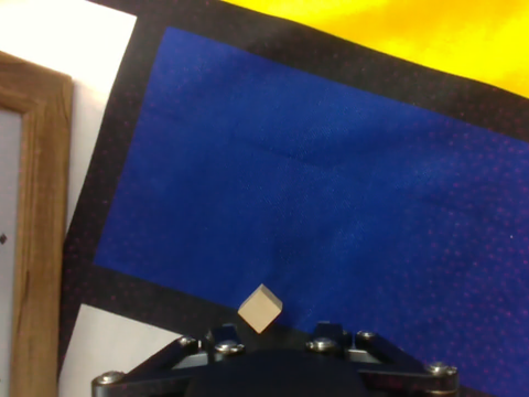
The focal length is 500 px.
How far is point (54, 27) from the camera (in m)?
0.317
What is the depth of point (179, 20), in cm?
31.7
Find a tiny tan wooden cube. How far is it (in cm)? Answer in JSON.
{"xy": [260, 309], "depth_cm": 30.1}
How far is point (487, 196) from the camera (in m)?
0.318
